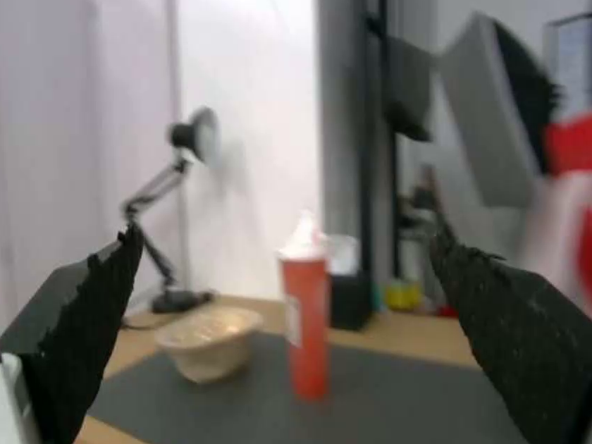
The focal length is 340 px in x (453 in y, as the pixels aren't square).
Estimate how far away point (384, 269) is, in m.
1.472
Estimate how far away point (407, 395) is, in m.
0.549
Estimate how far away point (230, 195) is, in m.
1.165
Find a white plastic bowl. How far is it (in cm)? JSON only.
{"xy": [212, 360], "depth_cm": 59.3}
